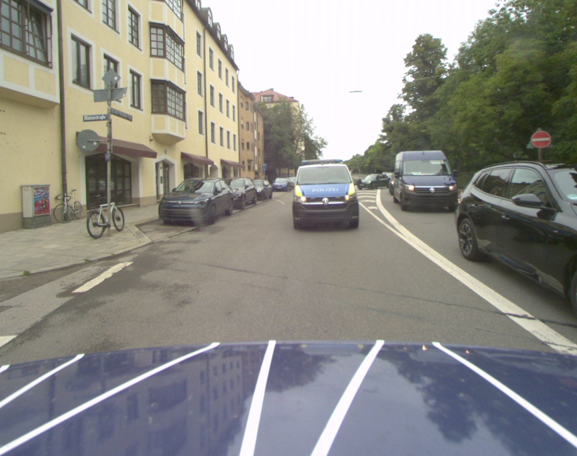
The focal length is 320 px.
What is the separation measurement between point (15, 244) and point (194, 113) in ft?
56.7

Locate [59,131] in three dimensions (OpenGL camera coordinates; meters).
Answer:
(-7.89, 3.28, -10.29)

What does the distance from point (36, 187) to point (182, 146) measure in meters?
12.1

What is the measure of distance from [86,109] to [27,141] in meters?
3.04

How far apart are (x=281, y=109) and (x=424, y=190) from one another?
56.3 meters

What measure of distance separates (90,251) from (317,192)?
601cm

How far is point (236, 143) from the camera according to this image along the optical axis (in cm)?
3669

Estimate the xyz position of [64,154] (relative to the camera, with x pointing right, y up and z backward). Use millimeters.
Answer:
(-7943, 2597, -10688)

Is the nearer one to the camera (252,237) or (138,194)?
(252,237)

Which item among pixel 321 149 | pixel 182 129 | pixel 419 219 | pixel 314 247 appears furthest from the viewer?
pixel 321 149

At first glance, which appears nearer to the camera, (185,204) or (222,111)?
(185,204)

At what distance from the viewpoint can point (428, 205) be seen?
40.2ft

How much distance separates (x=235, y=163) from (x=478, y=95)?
22459 mm

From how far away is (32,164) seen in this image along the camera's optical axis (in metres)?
9.47

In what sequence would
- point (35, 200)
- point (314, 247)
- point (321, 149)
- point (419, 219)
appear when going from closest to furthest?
point (314, 247) → point (35, 200) → point (419, 219) → point (321, 149)

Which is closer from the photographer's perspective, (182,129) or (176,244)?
(176,244)

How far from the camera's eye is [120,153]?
41.7ft

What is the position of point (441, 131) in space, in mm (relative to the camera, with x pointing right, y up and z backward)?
(13835, 8820, -28732)

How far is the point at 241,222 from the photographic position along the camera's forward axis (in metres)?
12.4

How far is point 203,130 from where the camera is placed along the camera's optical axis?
25.4 meters

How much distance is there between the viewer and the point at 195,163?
21.5 m

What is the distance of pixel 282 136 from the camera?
5590cm

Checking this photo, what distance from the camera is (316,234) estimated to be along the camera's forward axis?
9274 millimetres
